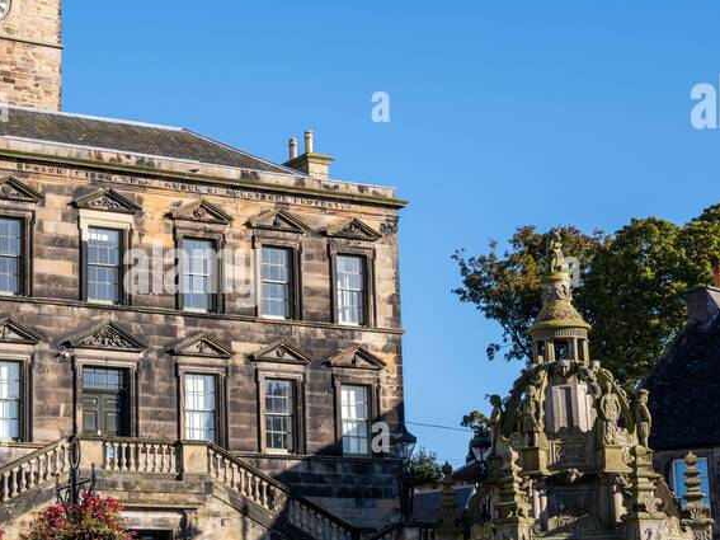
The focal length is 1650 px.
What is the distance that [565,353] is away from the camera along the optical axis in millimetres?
21284

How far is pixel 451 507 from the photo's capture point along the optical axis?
20938mm

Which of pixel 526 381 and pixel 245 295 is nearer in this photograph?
pixel 526 381

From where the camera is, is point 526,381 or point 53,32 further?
point 53,32

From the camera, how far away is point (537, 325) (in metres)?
21.4

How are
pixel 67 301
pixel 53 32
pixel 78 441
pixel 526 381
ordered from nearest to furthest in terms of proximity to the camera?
1. pixel 526 381
2. pixel 78 441
3. pixel 67 301
4. pixel 53 32

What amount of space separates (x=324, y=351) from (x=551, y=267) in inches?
896

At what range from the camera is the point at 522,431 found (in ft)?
67.5

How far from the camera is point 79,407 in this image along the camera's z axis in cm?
4038

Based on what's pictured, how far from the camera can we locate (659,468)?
43.5 metres

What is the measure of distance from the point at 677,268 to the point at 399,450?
14360mm

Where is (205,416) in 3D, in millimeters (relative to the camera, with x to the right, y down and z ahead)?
(-3982, 3762, 42422)

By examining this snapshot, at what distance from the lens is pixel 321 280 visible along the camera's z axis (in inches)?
1775

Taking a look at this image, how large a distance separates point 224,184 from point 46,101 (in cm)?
1095

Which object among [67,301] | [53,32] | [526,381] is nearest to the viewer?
[526,381]

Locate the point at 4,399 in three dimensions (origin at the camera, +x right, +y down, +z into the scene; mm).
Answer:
(-8607, 3134, 39491)

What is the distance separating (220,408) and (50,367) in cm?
476

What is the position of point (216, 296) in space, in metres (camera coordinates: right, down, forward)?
(-3.76, 0.70, 43.35)

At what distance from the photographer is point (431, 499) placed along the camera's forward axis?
66.0 meters

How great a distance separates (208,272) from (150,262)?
5.85ft

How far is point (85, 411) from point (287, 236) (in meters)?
7.75

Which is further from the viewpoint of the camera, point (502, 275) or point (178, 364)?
point (502, 275)

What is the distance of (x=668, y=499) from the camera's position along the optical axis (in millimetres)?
20390
